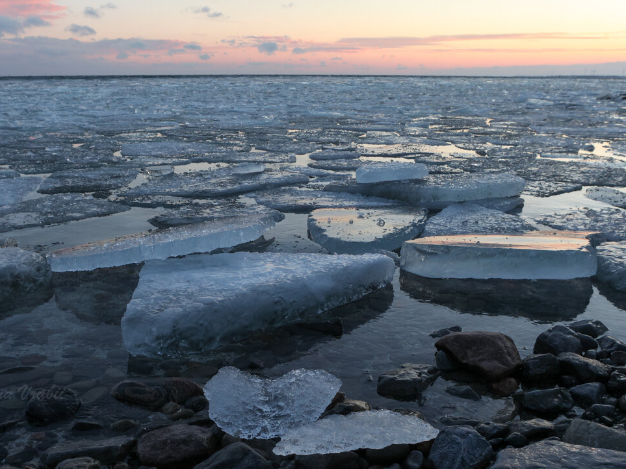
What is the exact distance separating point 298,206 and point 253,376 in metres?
1.94

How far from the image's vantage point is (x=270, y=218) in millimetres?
2657

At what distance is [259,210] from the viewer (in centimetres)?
305

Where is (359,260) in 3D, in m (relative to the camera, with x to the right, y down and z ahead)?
(0.17, 0.10, 1.95)

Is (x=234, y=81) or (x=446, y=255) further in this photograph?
(x=234, y=81)

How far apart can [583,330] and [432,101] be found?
15694 mm

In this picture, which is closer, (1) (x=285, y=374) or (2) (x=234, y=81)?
(1) (x=285, y=374)

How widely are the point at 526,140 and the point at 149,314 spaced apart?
627 centimetres

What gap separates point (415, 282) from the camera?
82.3 inches

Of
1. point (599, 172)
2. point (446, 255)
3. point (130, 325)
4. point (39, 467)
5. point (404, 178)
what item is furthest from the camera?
point (599, 172)

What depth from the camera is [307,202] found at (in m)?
3.28

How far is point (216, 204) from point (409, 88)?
1066 inches

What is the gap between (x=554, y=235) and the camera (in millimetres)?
2409

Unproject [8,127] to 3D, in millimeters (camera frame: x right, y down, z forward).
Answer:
(-4787, -1683, 7988)

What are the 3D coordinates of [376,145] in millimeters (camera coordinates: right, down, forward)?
(749, -1053, 6092)

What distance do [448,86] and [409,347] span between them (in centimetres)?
3140

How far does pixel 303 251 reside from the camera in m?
2.39

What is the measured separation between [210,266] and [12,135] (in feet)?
21.4

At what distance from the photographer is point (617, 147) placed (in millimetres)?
6166

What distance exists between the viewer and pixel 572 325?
1.64m

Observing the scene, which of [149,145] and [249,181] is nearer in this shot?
[249,181]

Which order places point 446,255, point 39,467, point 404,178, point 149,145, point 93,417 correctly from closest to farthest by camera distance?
point 39,467, point 93,417, point 446,255, point 404,178, point 149,145

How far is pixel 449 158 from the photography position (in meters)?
5.05
